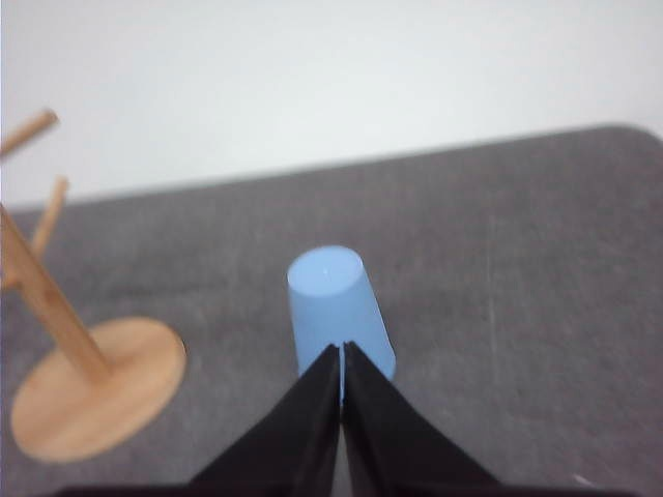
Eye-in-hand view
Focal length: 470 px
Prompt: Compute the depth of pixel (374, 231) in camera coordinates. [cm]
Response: About 56.9 centimeters from the camera.

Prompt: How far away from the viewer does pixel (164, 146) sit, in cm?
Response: I'd say 73.5 centimeters.

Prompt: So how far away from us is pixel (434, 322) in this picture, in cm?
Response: Around 43.2 centimeters.

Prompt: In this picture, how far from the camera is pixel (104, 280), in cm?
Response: 57.2 centimeters, roughly.

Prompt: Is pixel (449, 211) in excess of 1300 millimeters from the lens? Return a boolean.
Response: false

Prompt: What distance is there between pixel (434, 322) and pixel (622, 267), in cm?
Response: Close to 19.2 centimeters.

